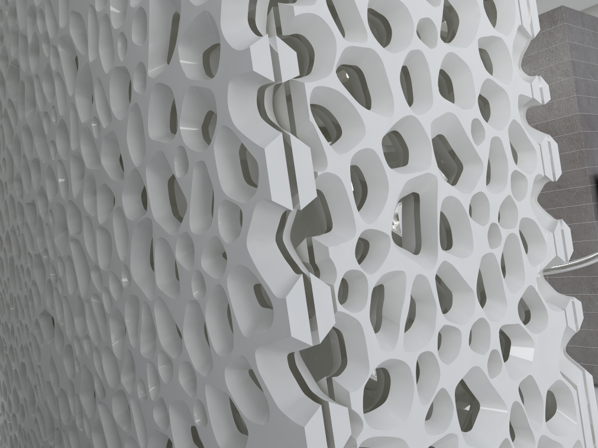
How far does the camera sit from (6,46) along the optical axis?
2661mm

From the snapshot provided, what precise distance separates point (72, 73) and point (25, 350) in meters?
1.90

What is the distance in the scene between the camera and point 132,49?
4.86ft

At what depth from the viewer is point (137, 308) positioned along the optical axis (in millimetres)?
1748

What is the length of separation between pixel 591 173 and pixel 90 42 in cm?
354

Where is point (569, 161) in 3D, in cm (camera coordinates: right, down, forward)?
(201, -46, 391)

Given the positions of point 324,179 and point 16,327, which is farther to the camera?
point 16,327

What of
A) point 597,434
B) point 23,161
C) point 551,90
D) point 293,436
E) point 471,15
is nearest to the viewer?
point 293,436

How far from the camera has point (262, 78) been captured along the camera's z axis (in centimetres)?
108

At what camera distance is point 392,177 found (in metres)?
1.27

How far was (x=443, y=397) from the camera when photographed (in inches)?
52.7

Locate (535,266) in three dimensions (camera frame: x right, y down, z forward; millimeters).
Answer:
(742, 135, 1650)

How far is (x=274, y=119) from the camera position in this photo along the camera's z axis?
46.5 inches

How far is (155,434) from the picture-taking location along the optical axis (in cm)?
168

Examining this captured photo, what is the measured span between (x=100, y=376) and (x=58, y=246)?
64 cm

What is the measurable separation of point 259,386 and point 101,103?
3.55 feet

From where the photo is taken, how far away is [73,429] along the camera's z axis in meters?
2.48

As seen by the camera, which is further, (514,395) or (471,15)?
(471,15)

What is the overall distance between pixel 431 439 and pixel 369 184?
0.63 m

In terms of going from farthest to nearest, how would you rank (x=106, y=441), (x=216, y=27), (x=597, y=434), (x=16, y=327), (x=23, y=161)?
1. (x=16, y=327)
2. (x=23, y=161)
3. (x=106, y=441)
4. (x=597, y=434)
5. (x=216, y=27)

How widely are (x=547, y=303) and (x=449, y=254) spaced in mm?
612

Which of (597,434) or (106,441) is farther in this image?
(106,441)

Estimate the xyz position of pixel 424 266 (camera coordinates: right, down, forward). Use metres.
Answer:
(0.32, 0.11, 1.33)
